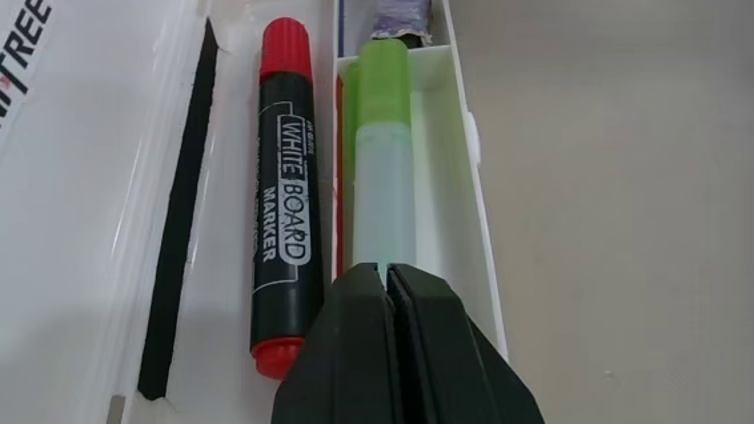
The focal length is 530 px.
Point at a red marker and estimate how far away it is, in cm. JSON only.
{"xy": [283, 198], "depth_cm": 13.5}
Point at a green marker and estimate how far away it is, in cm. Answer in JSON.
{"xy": [378, 162], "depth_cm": 13.1}
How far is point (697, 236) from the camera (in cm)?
13.4
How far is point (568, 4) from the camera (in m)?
0.18
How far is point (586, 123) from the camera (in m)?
0.16
